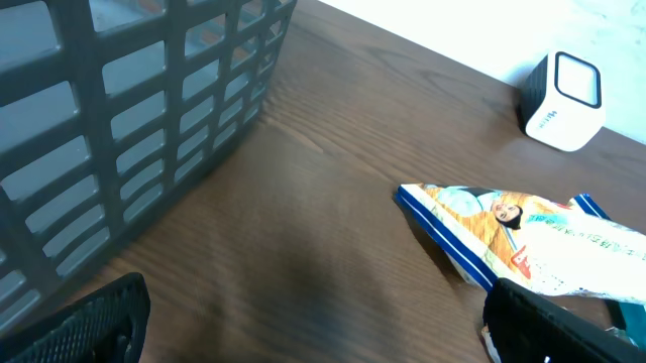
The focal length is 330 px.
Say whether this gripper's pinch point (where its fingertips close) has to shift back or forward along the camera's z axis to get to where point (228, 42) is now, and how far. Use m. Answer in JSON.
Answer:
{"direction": "forward", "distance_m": 0.068}

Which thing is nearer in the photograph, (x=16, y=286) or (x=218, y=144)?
(x=16, y=286)

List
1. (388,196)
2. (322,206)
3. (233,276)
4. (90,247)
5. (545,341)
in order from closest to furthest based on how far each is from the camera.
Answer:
(545,341)
(90,247)
(233,276)
(322,206)
(388,196)

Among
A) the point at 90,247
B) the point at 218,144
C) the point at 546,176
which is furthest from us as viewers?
the point at 546,176

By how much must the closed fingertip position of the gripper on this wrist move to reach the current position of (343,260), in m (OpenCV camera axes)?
(0.015, 0.026, 0.155)

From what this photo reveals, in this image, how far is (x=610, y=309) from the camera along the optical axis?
0.297 meters

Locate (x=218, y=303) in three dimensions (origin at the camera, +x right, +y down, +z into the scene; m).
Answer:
(-0.067, 0.076, 0.205)

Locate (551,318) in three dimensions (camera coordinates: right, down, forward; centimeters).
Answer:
(4.9, 3.0, 7.1)

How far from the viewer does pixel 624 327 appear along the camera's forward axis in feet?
0.932

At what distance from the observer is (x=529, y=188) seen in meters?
0.381

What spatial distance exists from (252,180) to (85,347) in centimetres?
21.4

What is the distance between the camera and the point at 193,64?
14.7cm

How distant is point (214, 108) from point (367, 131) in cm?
20.2

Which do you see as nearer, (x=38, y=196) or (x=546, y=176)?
(x=38, y=196)

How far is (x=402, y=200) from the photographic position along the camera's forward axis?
0.959 ft

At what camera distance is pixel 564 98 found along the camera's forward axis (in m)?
0.420

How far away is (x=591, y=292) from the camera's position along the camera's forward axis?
9.66 inches

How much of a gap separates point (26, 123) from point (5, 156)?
16.5 centimetres

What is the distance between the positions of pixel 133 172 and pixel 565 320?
0.171 m

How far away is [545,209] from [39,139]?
261 mm

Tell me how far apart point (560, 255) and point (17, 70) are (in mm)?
288

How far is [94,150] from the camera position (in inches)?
4.79

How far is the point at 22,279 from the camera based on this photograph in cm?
12.9

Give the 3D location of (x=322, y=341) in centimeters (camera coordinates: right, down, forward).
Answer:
(-0.2, 10.2, 20.9)

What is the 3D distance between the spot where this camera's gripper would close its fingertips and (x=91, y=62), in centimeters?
9.8

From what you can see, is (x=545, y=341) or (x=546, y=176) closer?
(x=545, y=341)

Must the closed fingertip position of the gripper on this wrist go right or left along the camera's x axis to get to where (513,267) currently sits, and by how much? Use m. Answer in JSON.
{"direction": "right", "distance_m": 0.116}
